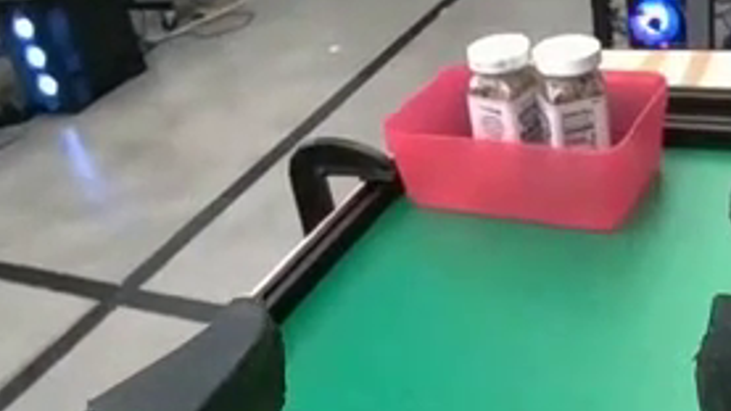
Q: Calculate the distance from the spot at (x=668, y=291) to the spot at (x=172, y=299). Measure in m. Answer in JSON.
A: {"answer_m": 1.91}
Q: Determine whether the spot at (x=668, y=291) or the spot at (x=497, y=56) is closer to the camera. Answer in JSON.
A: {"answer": "spot at (x=668, y=291)"}
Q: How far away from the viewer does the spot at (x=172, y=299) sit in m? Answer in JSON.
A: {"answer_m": 2.30}
